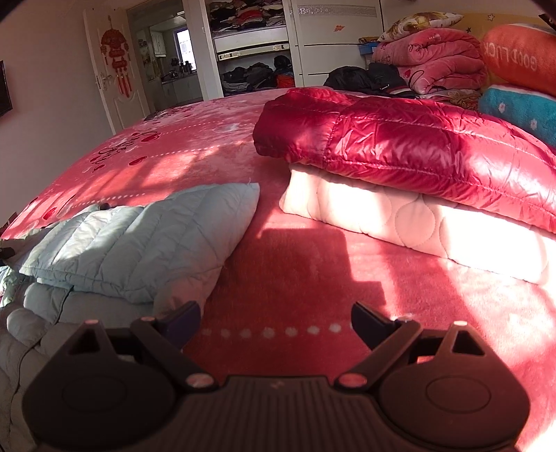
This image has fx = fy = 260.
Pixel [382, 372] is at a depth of 5.9 cm.
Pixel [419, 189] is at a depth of 20.2 cm.
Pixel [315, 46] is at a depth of 175.7 cm.
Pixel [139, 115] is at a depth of 232.0 cm.
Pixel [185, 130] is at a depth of 69.4 cm.
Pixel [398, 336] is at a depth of 7.6 cm.
